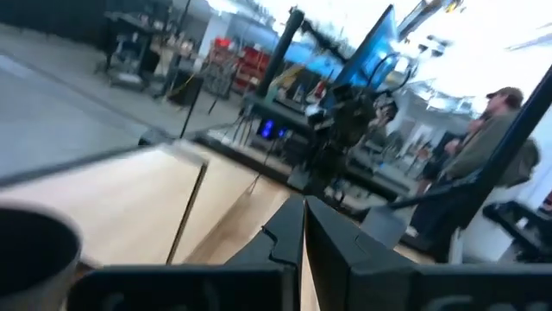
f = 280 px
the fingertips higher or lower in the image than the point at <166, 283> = higher
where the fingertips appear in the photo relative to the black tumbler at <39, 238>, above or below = above
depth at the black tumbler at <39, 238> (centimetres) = 17.0
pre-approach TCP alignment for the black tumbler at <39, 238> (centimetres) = 15.8 to the left and 5.0 down
